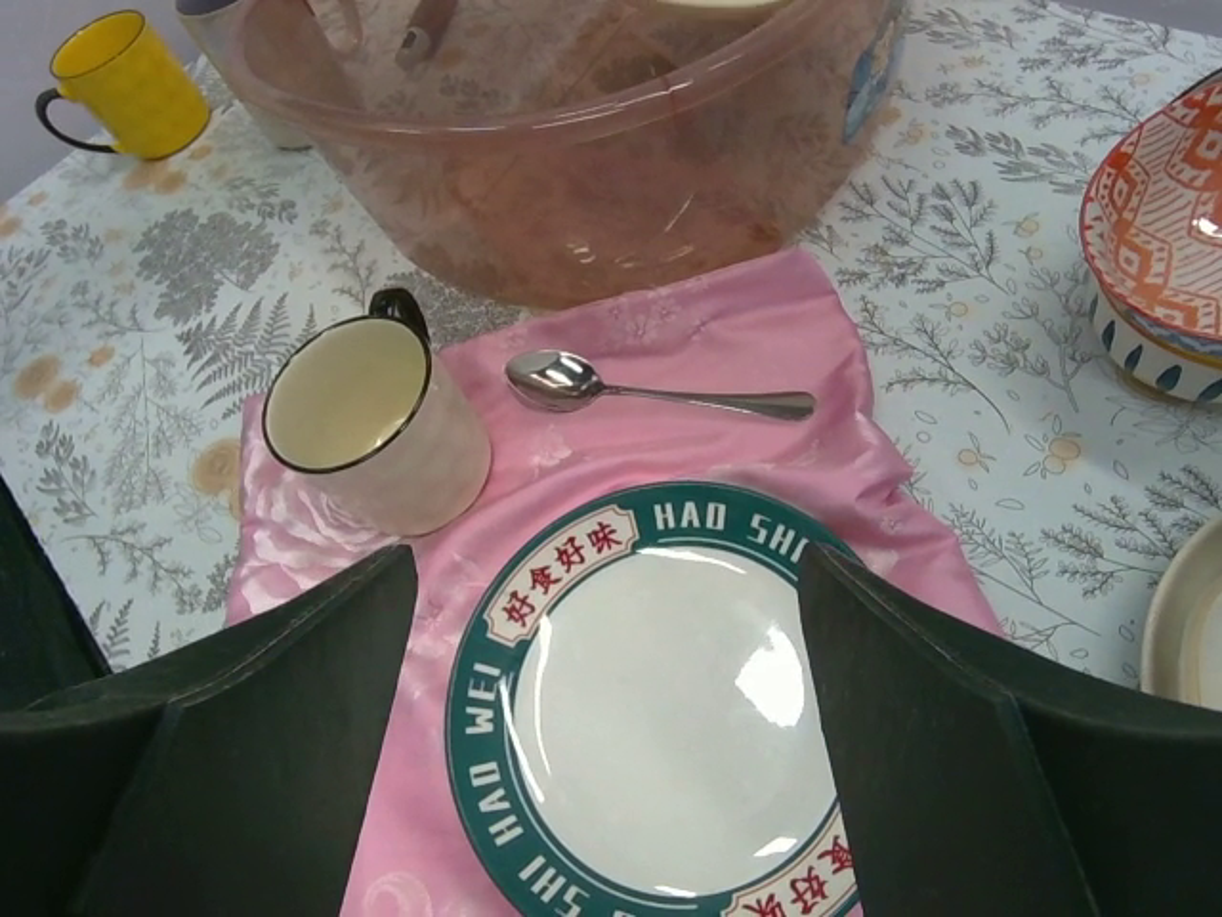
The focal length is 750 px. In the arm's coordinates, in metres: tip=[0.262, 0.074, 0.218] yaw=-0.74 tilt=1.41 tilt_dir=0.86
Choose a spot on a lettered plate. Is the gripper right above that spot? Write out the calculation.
Lettered plate: at (642, 772)
Going straight down, the gripper lands at: (713, 747)
Offset right in the image: about -0.030 m
Offset up in the image: about -0.009 m
Image right, in the arm's axes = (cos(yaw), sin(yaw)) = (cos(-0.74), sin(-0.74)) = (0.738, -0.674)
Image up, in the arm's axes = (-sin(yaw), cos(yaw)) = (0.674, 0.738)
Move = offset right * image right + offset up * image up = -0.030 * (0.738, -0.674) + (-0.009) * (0.674, 0.738) = (-0.028, 0.014) m
Goal = tip + move = (0.262, 0.074) + (-0.028, 0.014) = (0.234, 0.088) m
Distance to move = sqrt((-0.028)^2 + 0.014^2) = 0.031 m
Lined up (within 0.02 m)? 0.031 >= 0.02, so no
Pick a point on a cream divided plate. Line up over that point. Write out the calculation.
Cream divided plate: at (1180, 644)
Going straight down, the gripper lands at: (713, 747)
Offset right in the image: about 0.171 m
Offset up in the image: about 0.021 m
Image right, in the arm's axes = (cos(yaw), sin(yaw)) = (cos(-0.74), sin(-0.74)) = (0.738, -0.674)
Image up, in the arm's axes = (-sin(yaw), cos(yaw)) = (0.674, 0.738)
Move = offset right * image right + offset up * image up = 0.171 * (0.738, -0.674) + 0.021 * (0.674, 0.738) = (0.140, -0.100) m
Goal = tip + move = (0.262, 0.074) + (0.140, -0.100) = (0.402, -0.026) m
Distance to move = sqrt(0.140^2 + (-0.100)^2) = 0.172 m
Lined up already (within 0.02 m)? 0.172 >= 0.02, so no
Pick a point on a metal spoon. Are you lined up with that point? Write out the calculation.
Metal spoon: at (554, 381)
Going straight down, the gripper lands at: (713, 747)
Offset right in the image: about -0.073 m
Offset up in the image: about 0.194 m
Image right, in the arm's axes = (cos(yaw), sin(yaw)) = (cos(-0.74), sin(-0.74)) = (0.738, -0.674)
Image up, in the arm's axes = (-sin(yaw), cos(yaw)) = (0.674, 0.738)
Move = offset right * image right + offset up * image up = -0.073 * (0.738, -0.674) + 0.194 * (0.674, 0.738) = (0.077, 0.192) m
Goal = tip + move = (0.262, 0.074) + (0.077, 0.192) = (0.339, 0.266) m
Distance to move = sqrt(0.077^2 + 0.192^2) = 0.207 m
Lined up (within 0.02 m)? 0.207 >= 0.02, so no
